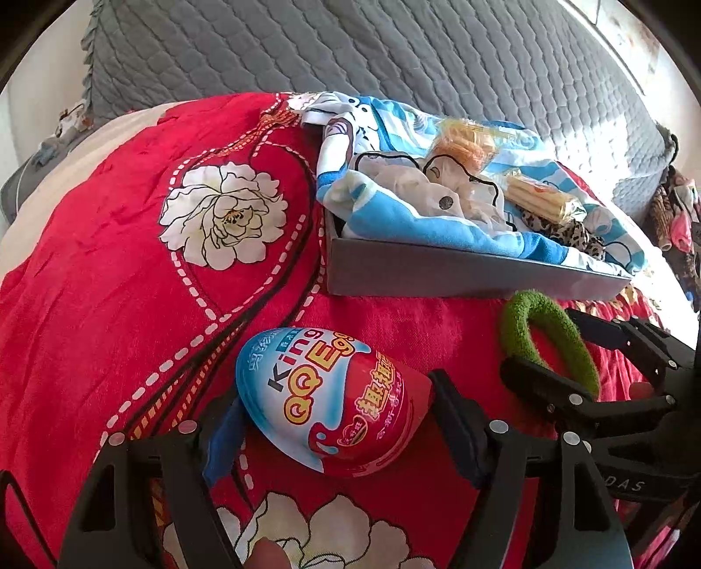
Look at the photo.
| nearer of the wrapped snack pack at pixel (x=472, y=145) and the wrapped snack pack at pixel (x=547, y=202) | The wrapped snack pack at pixel (x=472, y=145). |
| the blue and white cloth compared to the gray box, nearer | The gray box. |
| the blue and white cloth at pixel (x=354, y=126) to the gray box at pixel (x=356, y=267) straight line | 115mm. |
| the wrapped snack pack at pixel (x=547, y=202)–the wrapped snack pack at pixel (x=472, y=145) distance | 100mm. |
